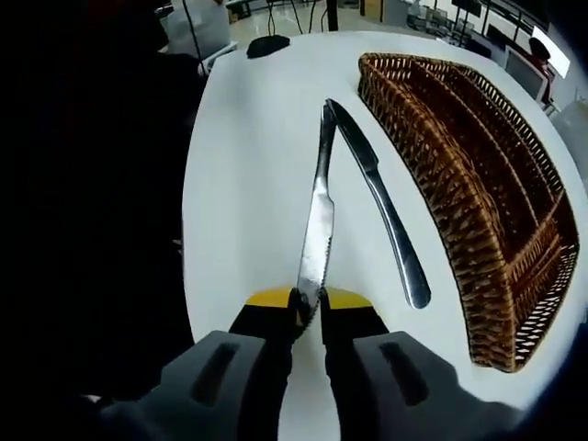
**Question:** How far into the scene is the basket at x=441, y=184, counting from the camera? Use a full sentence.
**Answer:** The camera sees the basket at x=441, y=184 at a depth of 120 millimetres.

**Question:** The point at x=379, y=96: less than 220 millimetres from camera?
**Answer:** Yes

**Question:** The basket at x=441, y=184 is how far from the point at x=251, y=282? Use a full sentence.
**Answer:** The estimated distance from the basket at x=441, y=184 to the point at x=251, y=282 is 160 millimetres.

